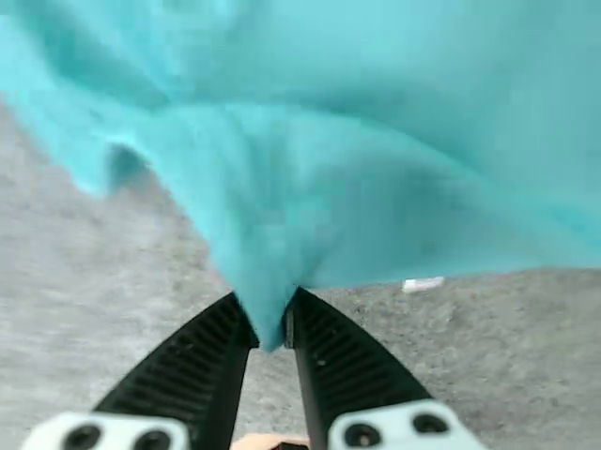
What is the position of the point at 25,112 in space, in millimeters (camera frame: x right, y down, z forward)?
(-73, -30, 119)

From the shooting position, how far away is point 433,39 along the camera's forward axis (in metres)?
0.109

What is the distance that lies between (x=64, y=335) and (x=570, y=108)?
0.615 feet

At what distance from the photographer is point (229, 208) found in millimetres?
126

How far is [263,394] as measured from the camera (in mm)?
184

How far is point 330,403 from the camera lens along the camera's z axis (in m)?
0.082

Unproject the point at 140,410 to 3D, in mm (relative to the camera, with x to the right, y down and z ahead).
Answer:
(-28, 35, 79)

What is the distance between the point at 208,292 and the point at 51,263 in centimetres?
5.5

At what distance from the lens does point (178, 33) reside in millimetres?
108

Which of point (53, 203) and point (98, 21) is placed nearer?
point (98, 21)

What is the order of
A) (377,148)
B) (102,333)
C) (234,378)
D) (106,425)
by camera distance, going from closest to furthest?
(106,425), (234,378), (377,148), (102,333)

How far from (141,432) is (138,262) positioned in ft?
0.280

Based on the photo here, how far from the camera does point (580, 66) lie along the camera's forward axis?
112 mm

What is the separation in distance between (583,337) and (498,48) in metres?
0.125

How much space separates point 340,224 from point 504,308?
3.10 inches

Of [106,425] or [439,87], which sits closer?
[106,425]

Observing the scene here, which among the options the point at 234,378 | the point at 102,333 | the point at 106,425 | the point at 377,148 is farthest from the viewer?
the point at 102,333

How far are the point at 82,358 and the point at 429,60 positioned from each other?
16.6cm

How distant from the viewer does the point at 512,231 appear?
133 mm

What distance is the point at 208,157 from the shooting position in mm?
121

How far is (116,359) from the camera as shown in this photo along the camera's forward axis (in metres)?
0.173

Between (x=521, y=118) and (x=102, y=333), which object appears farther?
(x=102, y=333)

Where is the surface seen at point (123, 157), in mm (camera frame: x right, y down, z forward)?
(-47, -18, 122)
